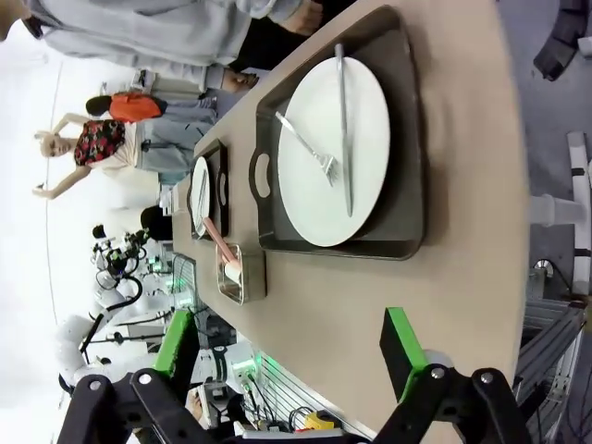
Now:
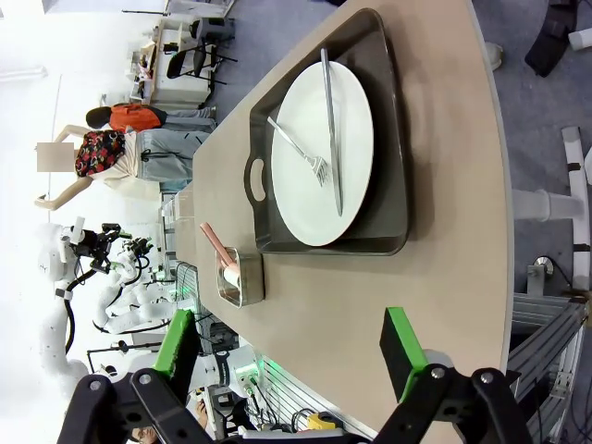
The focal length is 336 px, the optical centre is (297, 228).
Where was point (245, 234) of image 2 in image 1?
[248, 230]
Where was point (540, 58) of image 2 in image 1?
[549, 62]
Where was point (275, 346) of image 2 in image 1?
[276, 344]
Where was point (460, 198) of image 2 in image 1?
[477, 205]
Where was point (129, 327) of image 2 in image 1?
[125, 319]
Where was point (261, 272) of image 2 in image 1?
[263, 269]
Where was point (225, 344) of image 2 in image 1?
[221, 338]
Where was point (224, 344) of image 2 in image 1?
[220, 337]
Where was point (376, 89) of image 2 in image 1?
[393, 88]
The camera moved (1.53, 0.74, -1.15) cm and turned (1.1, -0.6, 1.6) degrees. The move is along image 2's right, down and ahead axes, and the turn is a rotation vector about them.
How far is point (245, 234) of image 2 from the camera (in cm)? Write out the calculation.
Same point in image 1: (248, 230)
Lens distortion: small
With the camera's turn undone = (248, 230) rotated by (-1.1, 0.6, -1.6) degrees = (252, 238)
Disparity in x = 252 − 245 = 7 px, too small to triangulate
Estimated depth ≈ 77.8 cm
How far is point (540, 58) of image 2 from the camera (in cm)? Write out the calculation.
Same point in image 1: (549, 62)
Lens distortion: too large to triangulate
Estimated depth ≈ 78.7 cm
